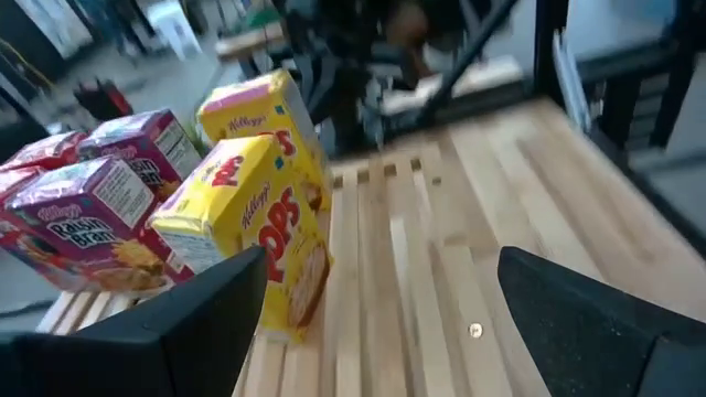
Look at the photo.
From the viewpoint of this photo, the spot at (338, 216) is 329 mm away.
The depth of the spot at (446, 254) is 266 mm.
Depth comparison of the spot at (477, 330) and the spot at (158, 181): the farther is the spot at (158, 181).
The spot at (421, 158) appears at a camera distance of 354 mm.
From the lens, the spot at (628, 53) is about 645 mm away.
The z-distance from the camera to the spot at (602, 174) is 489 mm.
The spot at (602, 174) and the spot at (477, 330) sit about 397 mm from each other.
